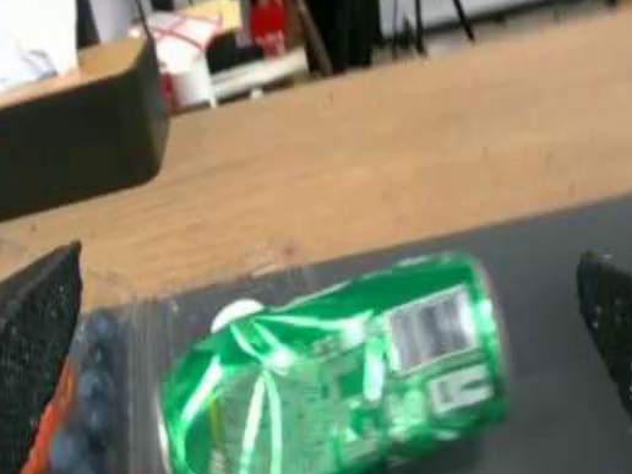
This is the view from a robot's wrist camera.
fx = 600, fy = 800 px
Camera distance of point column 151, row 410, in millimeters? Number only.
308
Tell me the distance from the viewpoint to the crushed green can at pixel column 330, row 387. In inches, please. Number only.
10
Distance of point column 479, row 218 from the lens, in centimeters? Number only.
40
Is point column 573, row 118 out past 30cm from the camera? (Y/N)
Y.
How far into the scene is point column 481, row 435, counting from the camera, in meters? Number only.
0.28
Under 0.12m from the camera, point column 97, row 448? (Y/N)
N.
